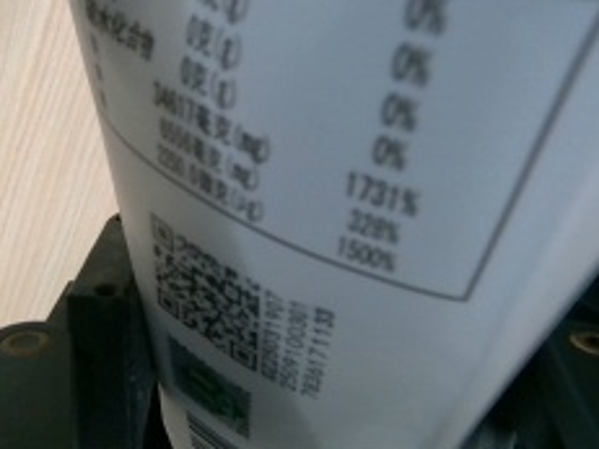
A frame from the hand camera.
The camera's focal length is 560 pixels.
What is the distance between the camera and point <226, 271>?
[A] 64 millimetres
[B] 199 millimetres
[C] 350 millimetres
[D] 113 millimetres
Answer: A
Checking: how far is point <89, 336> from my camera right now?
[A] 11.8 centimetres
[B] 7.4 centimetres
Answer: B
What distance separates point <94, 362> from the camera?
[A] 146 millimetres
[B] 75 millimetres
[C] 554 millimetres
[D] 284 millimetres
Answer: B
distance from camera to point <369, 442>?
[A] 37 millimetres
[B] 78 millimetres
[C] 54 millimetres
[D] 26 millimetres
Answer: B
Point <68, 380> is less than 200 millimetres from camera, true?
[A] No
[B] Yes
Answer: B
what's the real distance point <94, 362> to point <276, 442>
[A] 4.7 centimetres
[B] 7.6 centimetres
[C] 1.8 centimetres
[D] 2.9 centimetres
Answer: D
